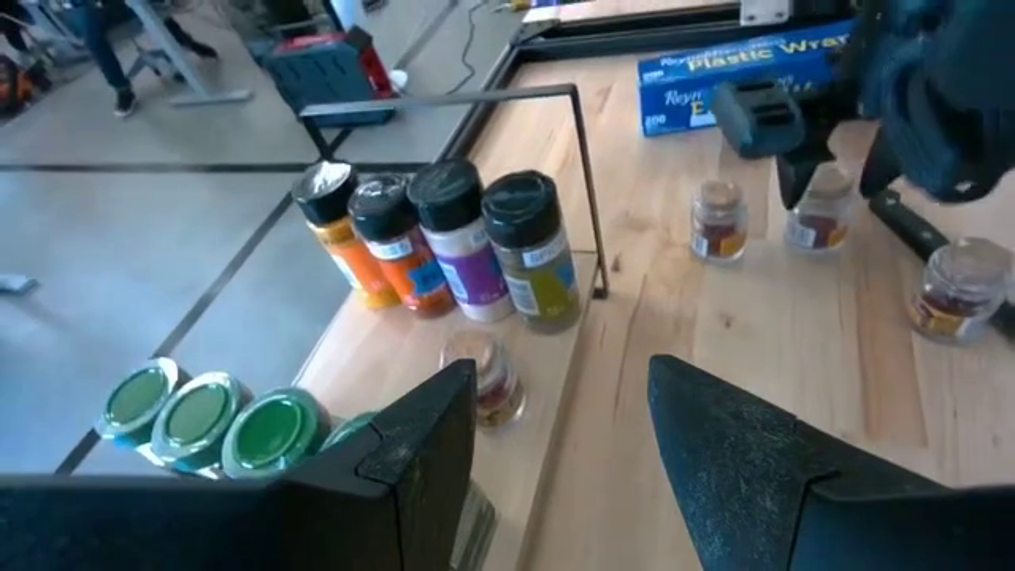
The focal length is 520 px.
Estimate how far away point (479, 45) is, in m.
2.717
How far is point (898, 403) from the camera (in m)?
0.303
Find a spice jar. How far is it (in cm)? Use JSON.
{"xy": [446, 187], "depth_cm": 29.5}
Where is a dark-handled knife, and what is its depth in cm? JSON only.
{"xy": [907, 224], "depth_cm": 37.2}
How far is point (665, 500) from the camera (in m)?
0.302
